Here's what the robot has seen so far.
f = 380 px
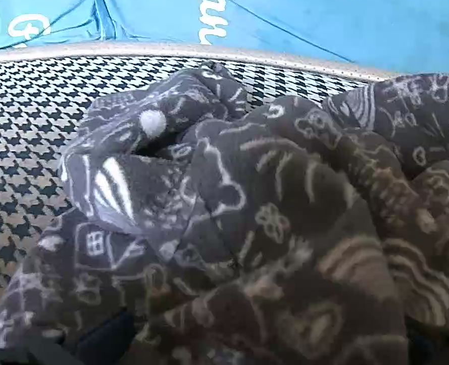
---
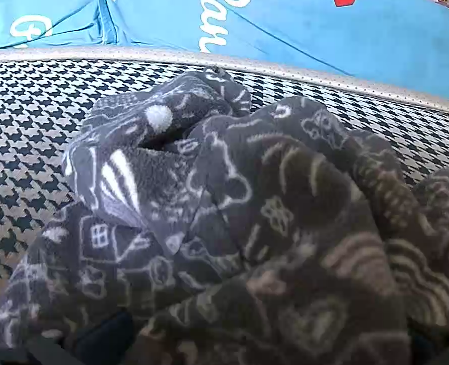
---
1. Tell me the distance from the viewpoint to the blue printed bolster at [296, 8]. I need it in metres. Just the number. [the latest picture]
0.484
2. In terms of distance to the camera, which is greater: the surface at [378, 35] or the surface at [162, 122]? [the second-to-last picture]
surface at [378, 35]
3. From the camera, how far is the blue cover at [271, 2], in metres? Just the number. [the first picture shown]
0.472
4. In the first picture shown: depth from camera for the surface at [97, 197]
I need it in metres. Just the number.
0.155
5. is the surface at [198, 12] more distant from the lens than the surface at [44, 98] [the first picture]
Yes.
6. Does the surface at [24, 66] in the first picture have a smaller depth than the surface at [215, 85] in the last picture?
No.
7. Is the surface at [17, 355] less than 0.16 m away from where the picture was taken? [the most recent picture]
Yes.
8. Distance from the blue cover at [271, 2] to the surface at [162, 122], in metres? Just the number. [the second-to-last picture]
0.376
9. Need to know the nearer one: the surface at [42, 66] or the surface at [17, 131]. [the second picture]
surface at [17, 131]
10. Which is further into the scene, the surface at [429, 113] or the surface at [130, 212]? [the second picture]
surface at [429, 113]
